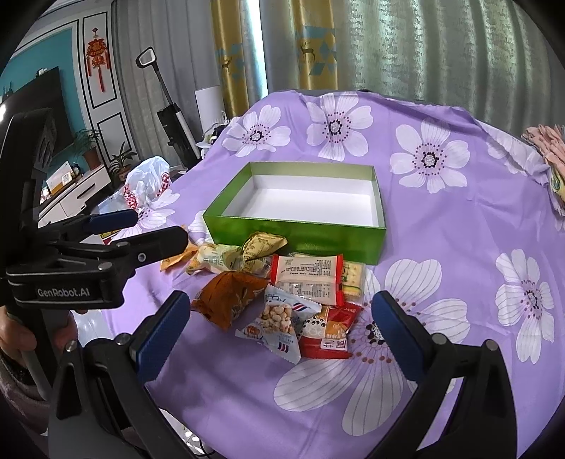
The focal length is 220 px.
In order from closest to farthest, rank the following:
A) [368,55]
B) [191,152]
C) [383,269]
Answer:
1. [383,269]
2. [368,55]
3. [191,152]

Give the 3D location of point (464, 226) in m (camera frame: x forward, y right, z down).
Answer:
(0.320, 0.360, -0.008)

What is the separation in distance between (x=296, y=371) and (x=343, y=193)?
1.188ft

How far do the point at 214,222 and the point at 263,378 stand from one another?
232mm

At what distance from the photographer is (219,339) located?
0.756ft

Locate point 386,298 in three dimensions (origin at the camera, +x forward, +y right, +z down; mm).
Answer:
(93, 50, 33)

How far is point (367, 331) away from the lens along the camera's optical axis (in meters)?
0.22

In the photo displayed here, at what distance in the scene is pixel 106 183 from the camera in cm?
154.5

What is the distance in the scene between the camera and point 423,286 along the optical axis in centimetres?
25.2

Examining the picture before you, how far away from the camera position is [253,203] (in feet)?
1.50

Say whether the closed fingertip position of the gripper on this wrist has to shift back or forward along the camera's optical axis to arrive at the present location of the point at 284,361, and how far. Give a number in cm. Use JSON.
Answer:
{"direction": "forward", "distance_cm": 7.6}

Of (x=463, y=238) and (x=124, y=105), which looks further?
(x=124, y=105)

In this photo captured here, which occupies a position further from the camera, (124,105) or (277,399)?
(124,105)

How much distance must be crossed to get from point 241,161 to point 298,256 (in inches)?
16.82

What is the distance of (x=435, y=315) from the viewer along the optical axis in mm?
214

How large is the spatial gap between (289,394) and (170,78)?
191.8cm

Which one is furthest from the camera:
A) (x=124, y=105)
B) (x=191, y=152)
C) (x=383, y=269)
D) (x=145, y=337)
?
(x=124, y=105)

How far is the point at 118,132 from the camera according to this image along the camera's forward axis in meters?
1.66

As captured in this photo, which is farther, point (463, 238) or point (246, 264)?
point (463, 238)

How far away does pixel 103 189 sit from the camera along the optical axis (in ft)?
5.03

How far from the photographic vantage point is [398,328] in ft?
0.25

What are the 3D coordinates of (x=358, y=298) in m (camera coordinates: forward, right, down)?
(0.251, 0.094, 0.085)

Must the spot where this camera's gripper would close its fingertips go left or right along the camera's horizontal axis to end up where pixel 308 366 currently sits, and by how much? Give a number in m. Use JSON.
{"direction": "right", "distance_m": 0.026}

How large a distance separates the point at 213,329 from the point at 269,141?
647mm

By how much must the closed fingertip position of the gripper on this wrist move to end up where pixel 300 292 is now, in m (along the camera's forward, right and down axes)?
(0.123, 0.019, 0.037)

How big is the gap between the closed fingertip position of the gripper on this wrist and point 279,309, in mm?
90

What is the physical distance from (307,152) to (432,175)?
394 millimetres
